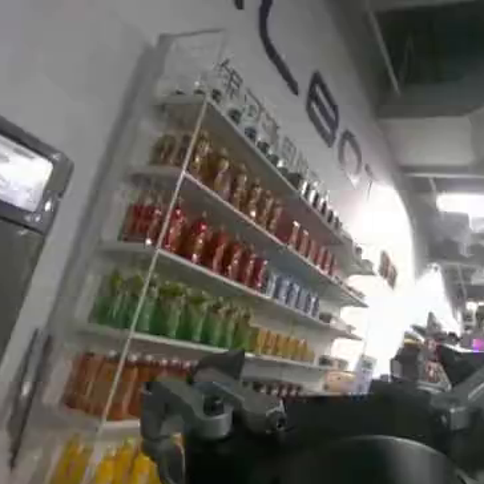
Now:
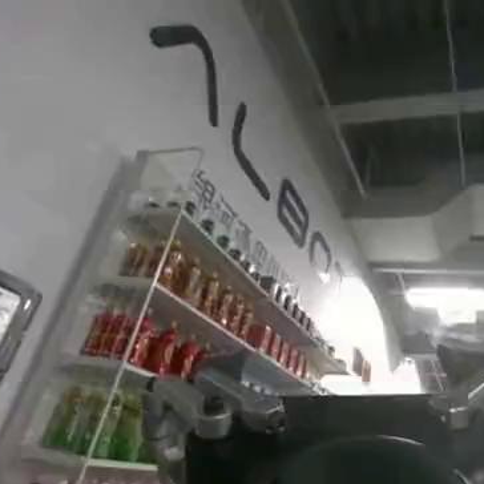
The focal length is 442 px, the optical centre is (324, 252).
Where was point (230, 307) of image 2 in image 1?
[259, 201]
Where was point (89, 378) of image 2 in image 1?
[127, 262]
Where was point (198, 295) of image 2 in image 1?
[227, 188]
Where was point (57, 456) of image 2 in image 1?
[104, 329]
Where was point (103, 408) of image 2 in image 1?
[141, 289]
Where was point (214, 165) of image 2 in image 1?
[239, 51]
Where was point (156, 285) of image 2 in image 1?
[185, 174]
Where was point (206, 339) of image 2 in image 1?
[236, 231]
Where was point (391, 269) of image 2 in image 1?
[423, 173]
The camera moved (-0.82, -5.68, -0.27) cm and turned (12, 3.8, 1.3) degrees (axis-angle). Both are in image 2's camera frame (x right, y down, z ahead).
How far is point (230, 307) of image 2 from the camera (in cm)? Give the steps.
Same point in image 1: (259, 201)
Lens distortion: small
With the camera's turn undone = (259, 201) rotated by (-12, -3.8, -1.3) degrees = (229, 296)
Parallax in y = 296 − 307 = -11 px
Pixels from centre = 296 − 252 = 44 px
Depth = (focal length × move down − pixels from centre × move ahead) ÷ parallax = (442 × (-5.68) − 44 × (-0.27)) ÷ (-11) = (-2510.56 − (-11.88)) ÷ (-11) = -2498.68 ÷ (-11) = 227.2 cm
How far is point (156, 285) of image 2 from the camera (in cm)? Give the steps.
Same point in image 1: (185, 174)
Lens distortion: small
With the camera's turn undone = (185, 174) rotated by (-12, -3.8, -1.3) degrees = (153, 270)
Parallax in y = 270 − 285 = -15 px
Pixels from centre = 270 − 252 = 18 px
Depth = (focal length × move down − pixels from centre × move ahead) ÷ parallax = (442 × (-5.68) − 18 × (-0.27)) ÷ (-15) = (-2510.56 − (-4.86)) ÷ (-15) = -2505.7 ÷ (-15) = 167.0 cm
